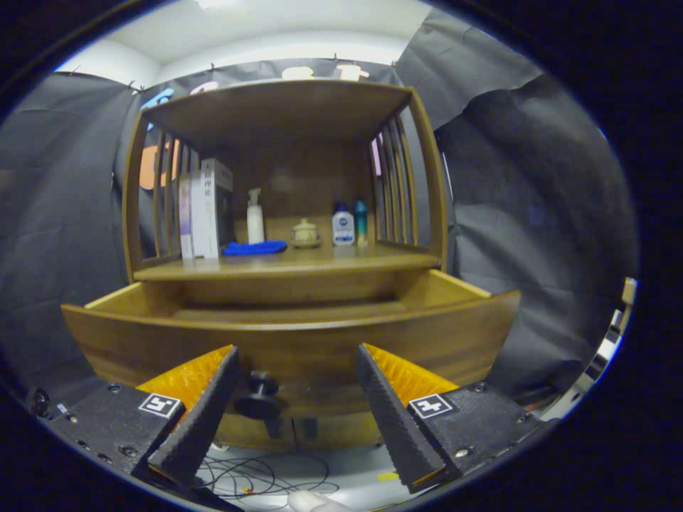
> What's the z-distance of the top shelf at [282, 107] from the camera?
Estimated at 385 mm.
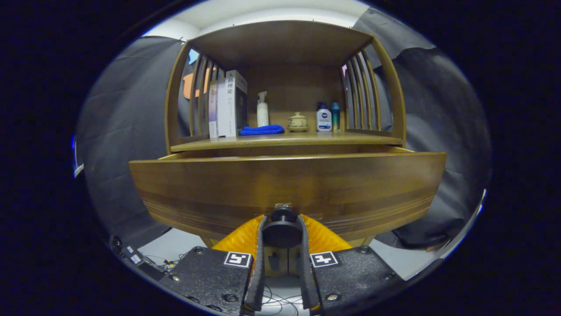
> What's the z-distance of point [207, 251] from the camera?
Estimated at 63 mm.
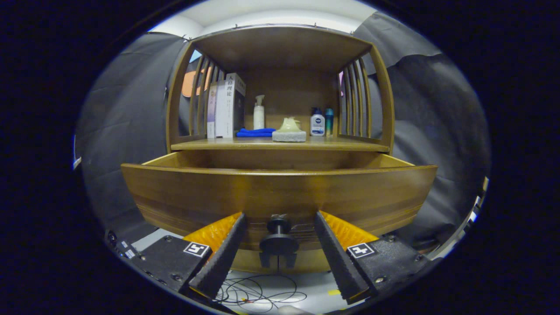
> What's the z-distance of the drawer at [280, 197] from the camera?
Estimated at 141 mm.
